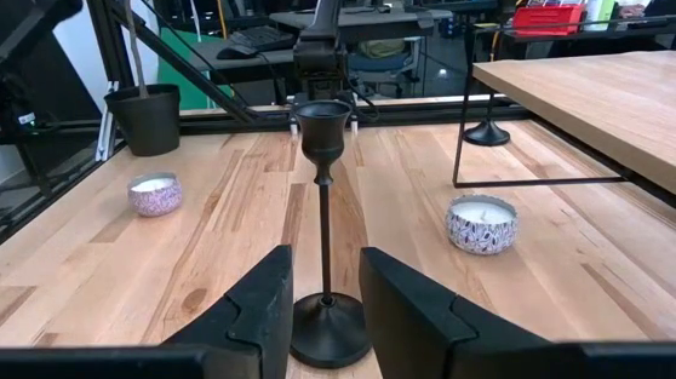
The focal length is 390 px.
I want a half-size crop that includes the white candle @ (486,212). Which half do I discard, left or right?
Left
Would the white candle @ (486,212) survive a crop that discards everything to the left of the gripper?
Yes
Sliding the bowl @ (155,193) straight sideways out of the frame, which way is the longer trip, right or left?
Right
